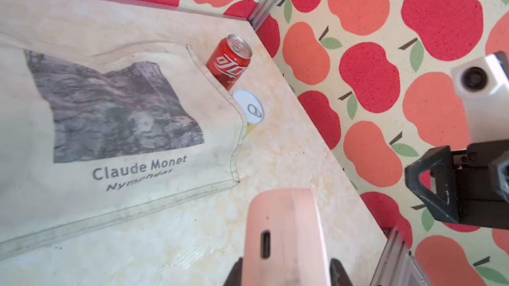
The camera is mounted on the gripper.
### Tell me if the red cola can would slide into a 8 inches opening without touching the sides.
Yep.

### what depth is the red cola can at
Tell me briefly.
I'd estimate 18.8 inches.

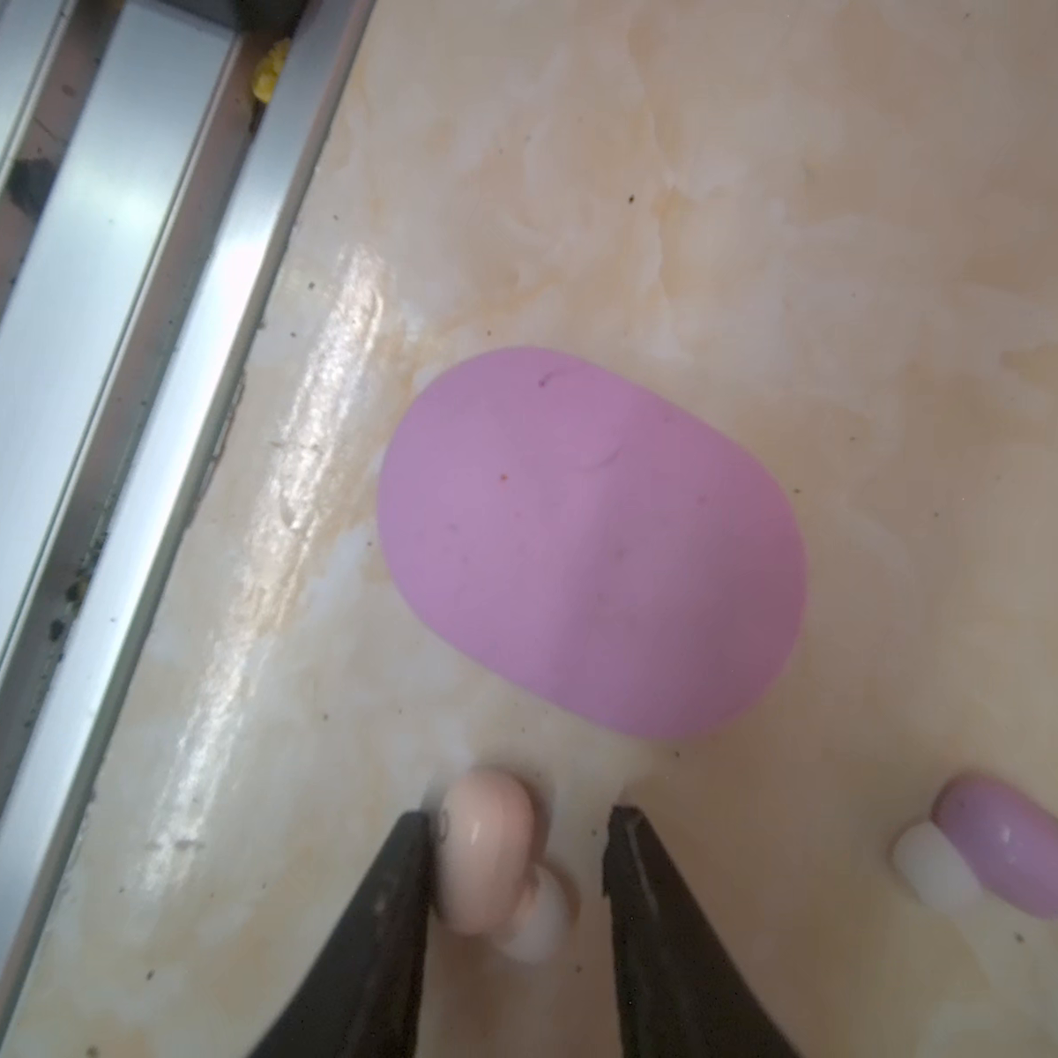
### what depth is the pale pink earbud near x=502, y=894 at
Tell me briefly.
I'd estimate 3.6 inches.

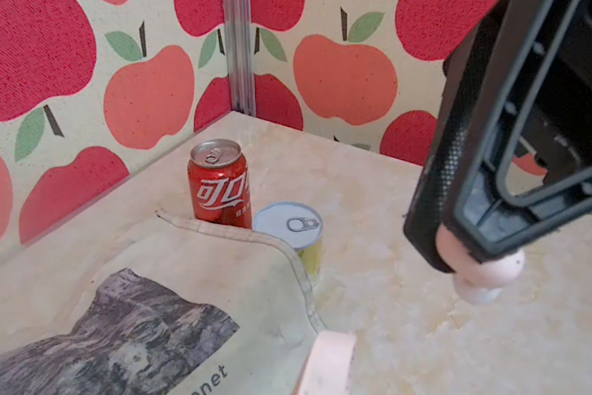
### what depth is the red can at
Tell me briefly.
I'd estimate 19.2 inches.

